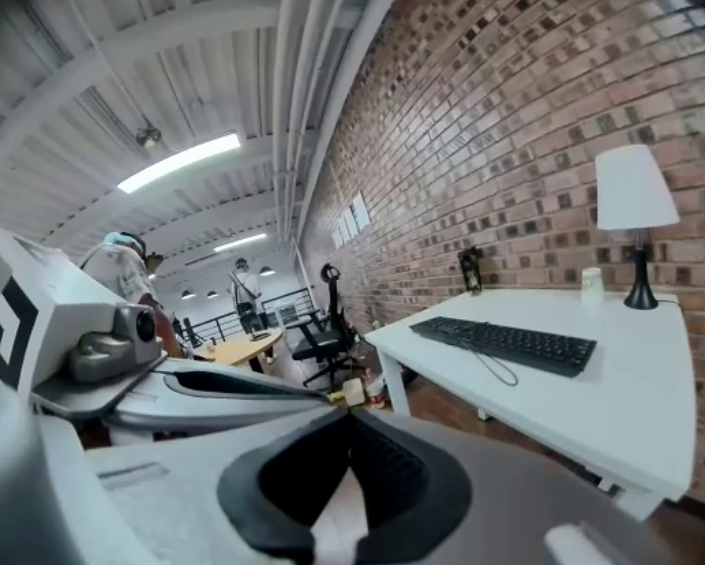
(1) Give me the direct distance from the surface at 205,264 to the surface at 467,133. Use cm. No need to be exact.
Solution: 543 centimetres
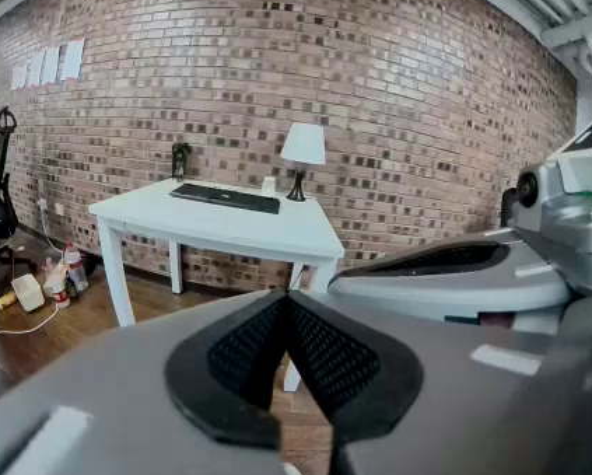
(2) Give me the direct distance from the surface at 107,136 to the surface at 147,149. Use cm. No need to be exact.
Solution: 33 centimetres
